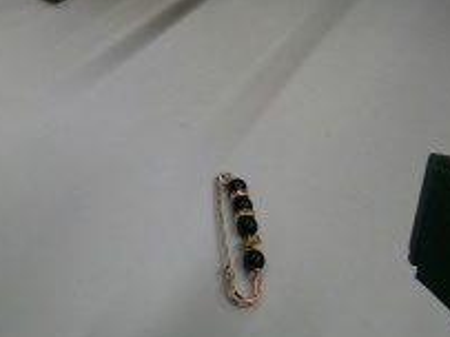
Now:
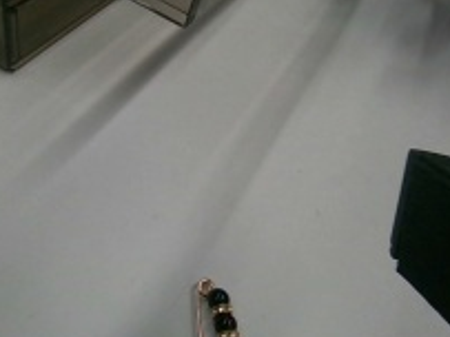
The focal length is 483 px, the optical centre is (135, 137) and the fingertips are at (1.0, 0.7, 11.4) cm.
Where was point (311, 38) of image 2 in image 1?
out of view
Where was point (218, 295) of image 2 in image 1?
[237, 184]
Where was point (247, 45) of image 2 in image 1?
out of view
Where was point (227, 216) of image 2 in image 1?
[247, 127]
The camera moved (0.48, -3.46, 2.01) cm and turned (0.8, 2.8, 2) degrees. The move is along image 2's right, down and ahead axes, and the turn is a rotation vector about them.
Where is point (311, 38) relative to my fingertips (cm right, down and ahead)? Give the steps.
In image 1: out of view, so can't triangulate
Depth ≈ 29.0 cm
Right of the camera = (x - centre x) × depth / focal length = (311 - 135) × 29.0 / 483 = 10.6 cm
Down from the camera = (y - centre y) × depth / focal length = (38 - 137) × 29.0 / 483 = -5.9 cm
Offset = (right, down, depth) - fingertips = (10.6, -5.9, 29.0) - (1.0, 0.7, 11.4) = (9.6, -6.6, 17.6) cm
Is that point where the fingertips would close? no
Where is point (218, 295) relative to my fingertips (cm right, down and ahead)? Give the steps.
In image 1: (237, 184)
Lens distortion: small
With the camera's turn undone = (237, 184) rotated by (-0.8, -2.8, -2) degrees = (214, 187)
Parallax in y = 187 - 295 = -108 px
Pixels from centre = 187 - 137 = 50 px
Depth = (focal length × move down - pixels from centre × move ahead) / parallax = (483 × (-3.46) - 50 × 2.01) / (-108) = (-1671.18 - 100.5) / (-108) = -1771.68 / (-108) = 16.4 cm
Right of the camera = (x - centre x) × depth / focal length = (218 - 135) × 16.4 / 483 = 2.8 cm
Down from the camera = (y - centre y) × depth / focal length = (295 - 137) × 16.4 / 483 = 5.4 cm
Offset = (right, down, depth) - fingertips = (2.8, 5.4, 16.4) - (1.0, 0.7, 11.4) = (1.8, 4.7, 5.0) cm
Is that point where the fingertips would close? no
